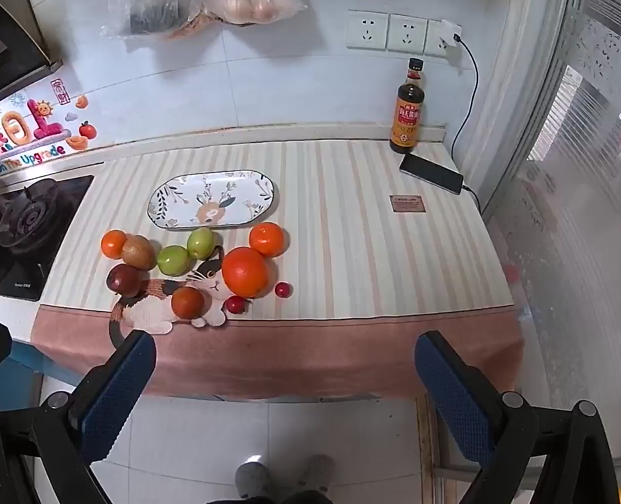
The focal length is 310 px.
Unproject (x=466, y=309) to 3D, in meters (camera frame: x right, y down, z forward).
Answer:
(0.285, 0.105, 0.514)

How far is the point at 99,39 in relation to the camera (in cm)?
46.5

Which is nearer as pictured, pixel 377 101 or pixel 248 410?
pixel 377 101

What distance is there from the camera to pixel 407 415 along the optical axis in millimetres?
1101

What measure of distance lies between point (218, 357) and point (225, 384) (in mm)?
70

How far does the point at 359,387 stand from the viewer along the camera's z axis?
0.525m

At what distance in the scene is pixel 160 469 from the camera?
930mm

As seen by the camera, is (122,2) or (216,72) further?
(216,72)

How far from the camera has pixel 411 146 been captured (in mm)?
736

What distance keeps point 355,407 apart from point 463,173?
3.062 ft

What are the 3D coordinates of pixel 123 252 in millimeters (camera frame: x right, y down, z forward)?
(-354, 2, 519)

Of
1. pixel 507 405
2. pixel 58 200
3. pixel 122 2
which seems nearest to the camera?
pixel 507 405

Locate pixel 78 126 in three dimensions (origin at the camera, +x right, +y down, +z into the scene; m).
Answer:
(-0.654, -0.358, 0.654)

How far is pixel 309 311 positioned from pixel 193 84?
575mm

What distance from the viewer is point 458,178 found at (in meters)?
0.695

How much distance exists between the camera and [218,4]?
41.6cm

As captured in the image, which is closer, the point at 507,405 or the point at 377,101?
the point at 507,405

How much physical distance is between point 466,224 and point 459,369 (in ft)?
2.038

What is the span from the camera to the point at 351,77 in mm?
642

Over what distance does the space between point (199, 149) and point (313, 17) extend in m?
0.452

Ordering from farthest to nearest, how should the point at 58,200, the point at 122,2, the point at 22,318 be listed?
the point at 58,200, the point at 22,318, the point at 122,2

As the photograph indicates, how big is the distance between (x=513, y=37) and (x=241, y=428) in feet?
4.783

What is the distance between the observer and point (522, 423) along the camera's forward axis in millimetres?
61
